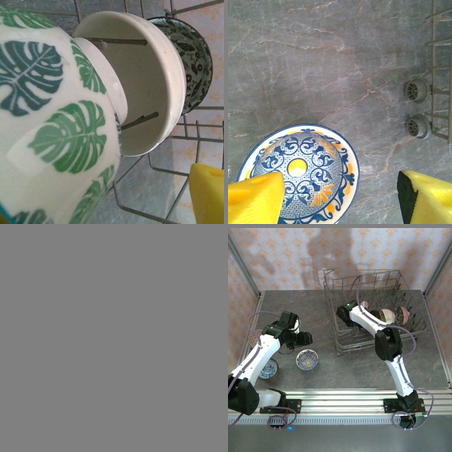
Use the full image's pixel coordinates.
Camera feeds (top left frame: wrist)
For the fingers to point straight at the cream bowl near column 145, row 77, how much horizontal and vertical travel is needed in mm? right: 7 millimetres, up: 24 millimetres
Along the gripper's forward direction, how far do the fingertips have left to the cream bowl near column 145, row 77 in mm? 60 millimetres
